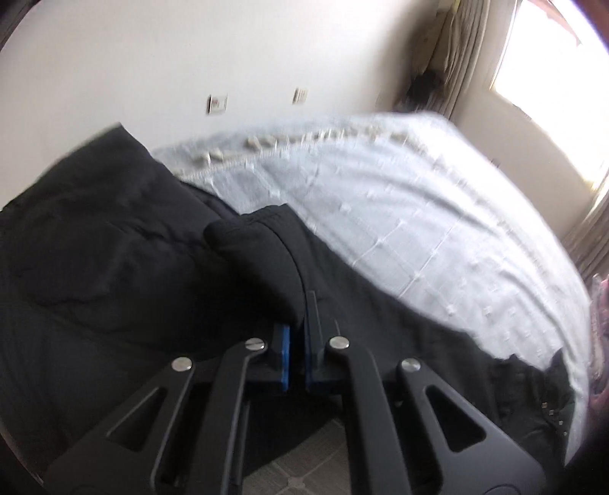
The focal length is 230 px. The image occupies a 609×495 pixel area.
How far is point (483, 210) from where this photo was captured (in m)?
0.474

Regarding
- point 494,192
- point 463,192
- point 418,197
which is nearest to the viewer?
point 418,197

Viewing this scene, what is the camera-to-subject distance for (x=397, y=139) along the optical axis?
1.934ft

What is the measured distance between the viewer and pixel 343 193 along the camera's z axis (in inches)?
14.60

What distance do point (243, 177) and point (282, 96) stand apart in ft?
3.075

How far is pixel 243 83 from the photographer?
2.803ft

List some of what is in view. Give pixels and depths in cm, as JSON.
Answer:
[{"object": "pale grey quilted spread", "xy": [418, 213], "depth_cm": 38.9}]

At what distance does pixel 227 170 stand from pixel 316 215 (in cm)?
15.4

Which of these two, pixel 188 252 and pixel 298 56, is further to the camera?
pixel 298 56

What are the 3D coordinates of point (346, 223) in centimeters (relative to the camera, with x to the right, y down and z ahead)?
(7.3, -2.2, 32.8)

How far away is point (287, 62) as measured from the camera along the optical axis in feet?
2.886

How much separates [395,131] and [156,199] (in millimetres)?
700

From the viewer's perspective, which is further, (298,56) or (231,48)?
(298,56)

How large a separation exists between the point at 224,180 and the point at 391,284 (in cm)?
27.4

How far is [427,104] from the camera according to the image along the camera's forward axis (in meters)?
1.430

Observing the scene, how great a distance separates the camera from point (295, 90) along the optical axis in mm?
1047

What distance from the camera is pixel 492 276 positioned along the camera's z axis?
329 millimetres

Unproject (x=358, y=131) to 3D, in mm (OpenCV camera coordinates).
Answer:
(165, -281, 551)
